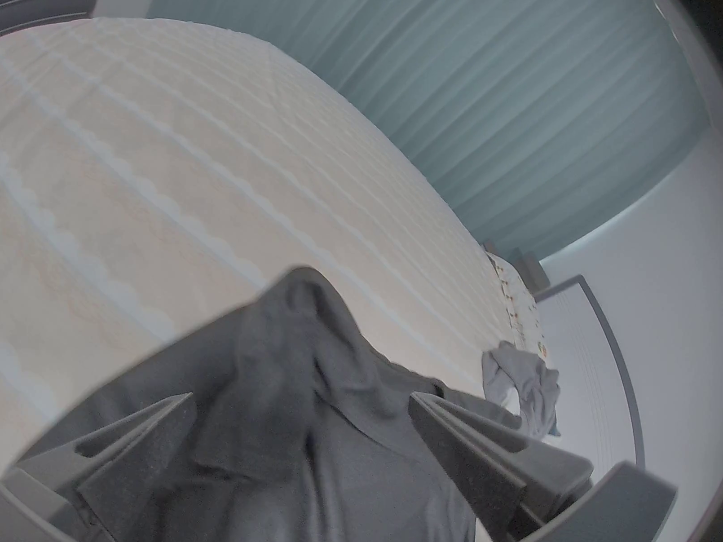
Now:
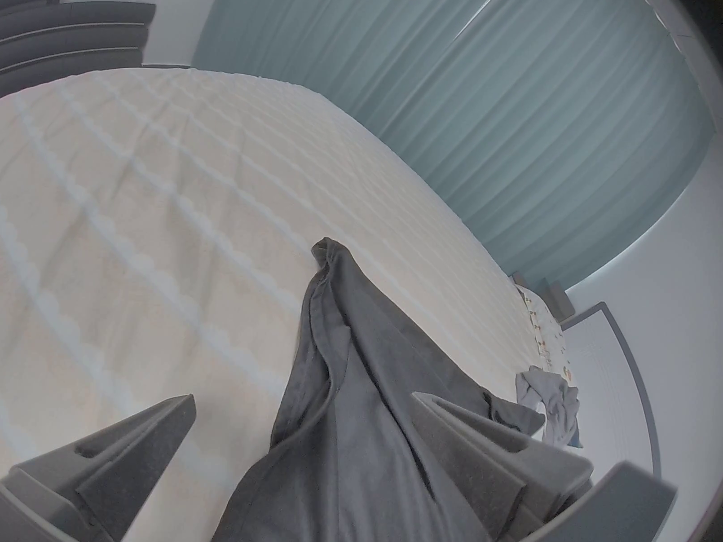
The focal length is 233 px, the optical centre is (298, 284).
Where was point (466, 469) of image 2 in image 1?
on the gripper
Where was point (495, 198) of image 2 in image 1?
[468, 158]
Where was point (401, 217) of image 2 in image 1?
[333, 154]
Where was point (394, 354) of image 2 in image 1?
[245, 328]
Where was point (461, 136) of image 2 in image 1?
[432, 90]
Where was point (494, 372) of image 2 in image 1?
[453, 354]
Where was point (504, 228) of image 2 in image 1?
[477, 192]
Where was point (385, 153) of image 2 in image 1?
[338, 100]
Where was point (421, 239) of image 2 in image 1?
[359, 181]
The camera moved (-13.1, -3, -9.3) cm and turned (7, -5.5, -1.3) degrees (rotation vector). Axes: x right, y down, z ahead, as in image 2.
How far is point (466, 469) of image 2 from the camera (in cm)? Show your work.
Match in image 1: it moves with the camera, so can't triangulate
Depth by eye ≈ 4.8 cm
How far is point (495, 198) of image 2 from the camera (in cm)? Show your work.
Match in image 1: (468, 158)
Lens distortion: too large to triangulate
Depth by eye ≈ 106.8 cm
